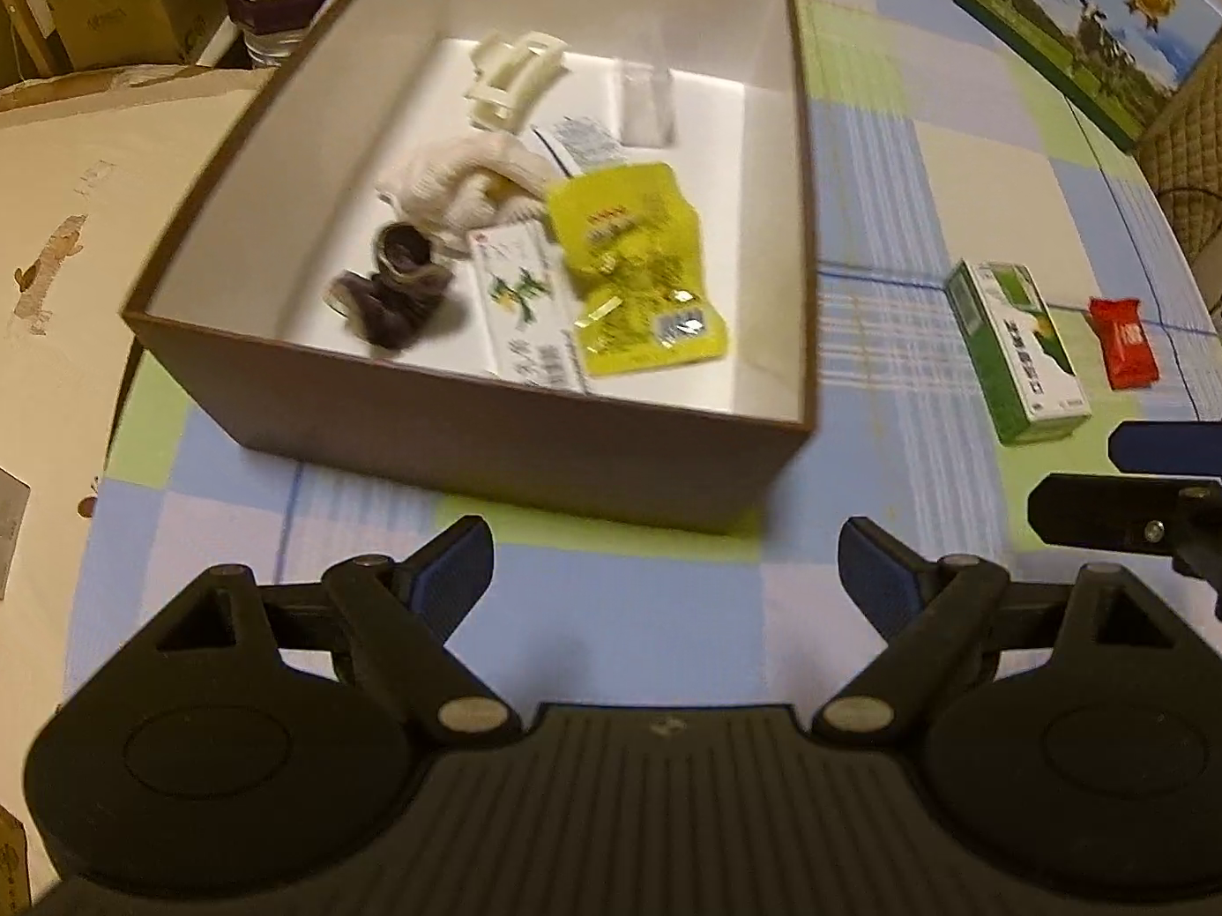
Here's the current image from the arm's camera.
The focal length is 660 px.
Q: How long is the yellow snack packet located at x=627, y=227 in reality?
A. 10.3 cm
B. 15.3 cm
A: A
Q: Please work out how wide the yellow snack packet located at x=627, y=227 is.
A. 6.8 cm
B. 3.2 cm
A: A
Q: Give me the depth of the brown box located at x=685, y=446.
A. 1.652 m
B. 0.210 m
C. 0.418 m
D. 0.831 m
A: B
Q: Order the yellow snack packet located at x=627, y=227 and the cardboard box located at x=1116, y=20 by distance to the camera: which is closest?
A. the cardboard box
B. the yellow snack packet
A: B
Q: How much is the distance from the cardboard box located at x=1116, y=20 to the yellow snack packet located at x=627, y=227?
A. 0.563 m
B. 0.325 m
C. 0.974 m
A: A
